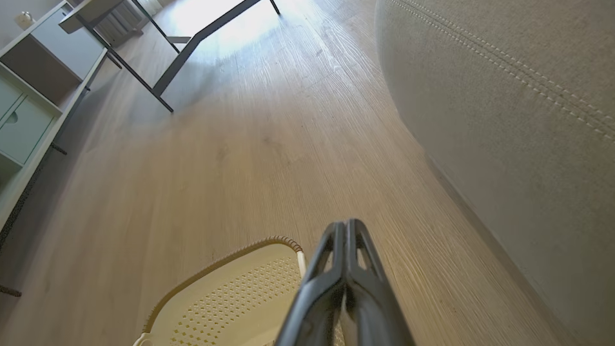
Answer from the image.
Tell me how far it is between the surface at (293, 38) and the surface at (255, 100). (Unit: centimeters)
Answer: about 35.4 cm
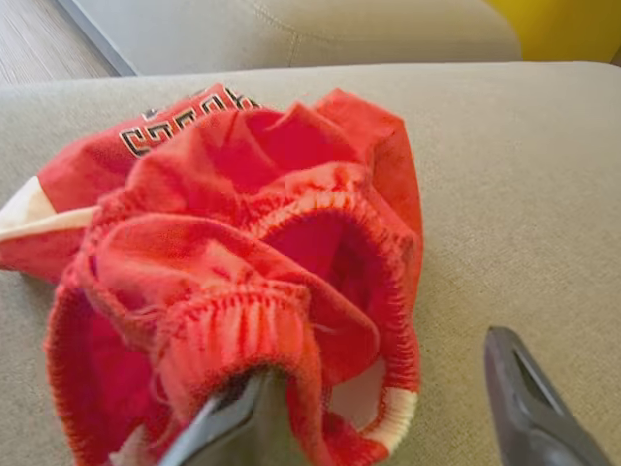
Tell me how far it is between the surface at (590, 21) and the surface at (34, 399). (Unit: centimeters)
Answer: about 97.9 cm
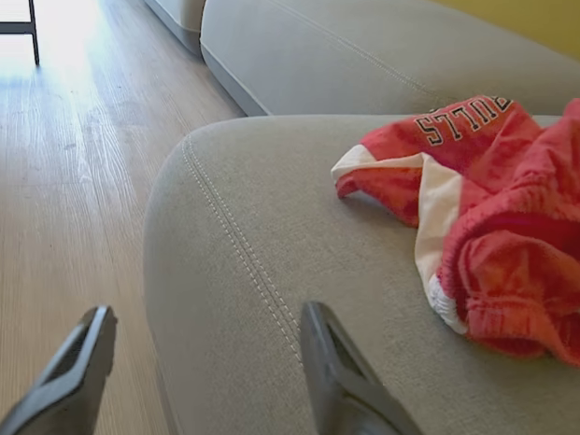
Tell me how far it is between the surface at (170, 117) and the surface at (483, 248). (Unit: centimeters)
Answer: about 115.0 cm
